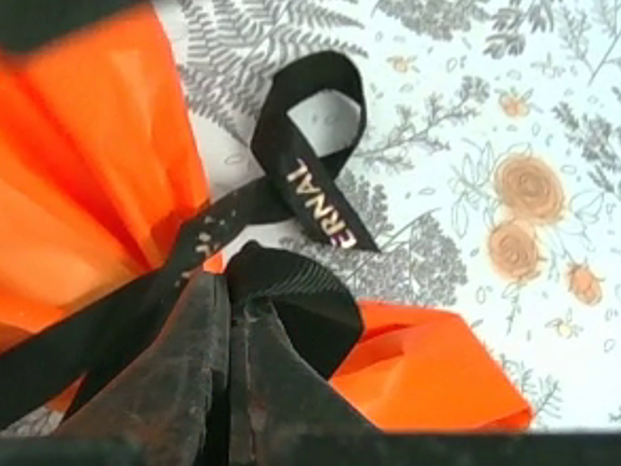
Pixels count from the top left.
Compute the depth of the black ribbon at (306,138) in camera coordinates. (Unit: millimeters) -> 379 millimeters
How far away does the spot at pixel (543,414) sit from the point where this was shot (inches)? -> 15.2 inches
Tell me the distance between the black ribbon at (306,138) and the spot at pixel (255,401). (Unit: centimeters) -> 29.6 centimeters
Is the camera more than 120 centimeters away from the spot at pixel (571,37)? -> No
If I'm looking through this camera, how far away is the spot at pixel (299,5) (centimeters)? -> 45.0 centimeters
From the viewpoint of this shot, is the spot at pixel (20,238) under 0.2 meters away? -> No
